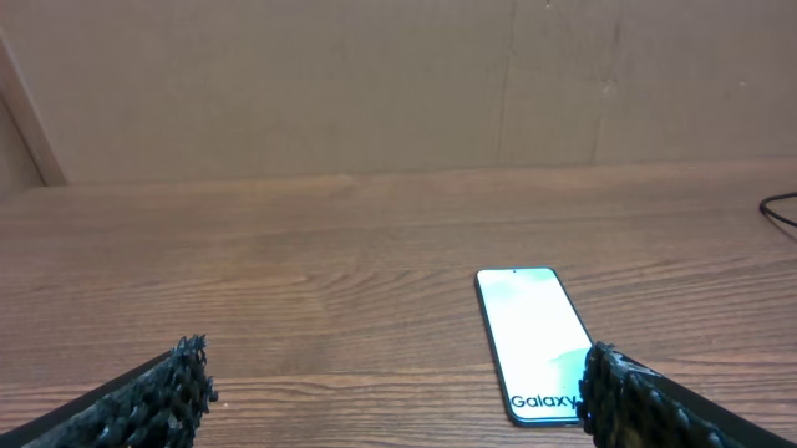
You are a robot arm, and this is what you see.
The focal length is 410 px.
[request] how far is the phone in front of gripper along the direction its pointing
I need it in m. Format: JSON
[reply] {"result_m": 0.163}
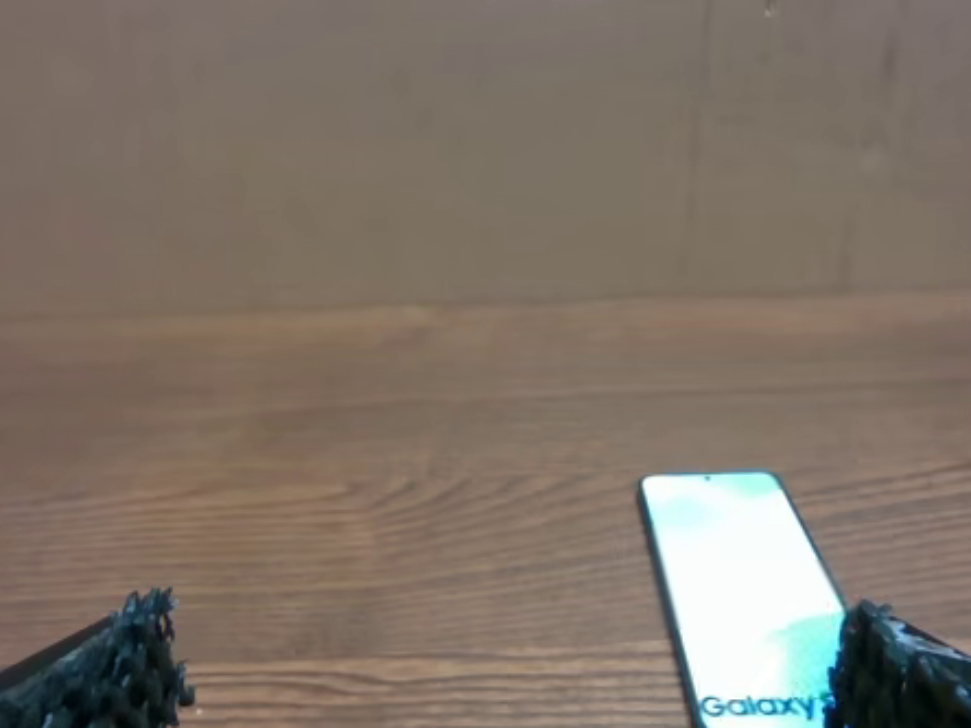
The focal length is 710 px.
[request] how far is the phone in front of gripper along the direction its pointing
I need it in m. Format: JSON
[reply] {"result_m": 0.166}
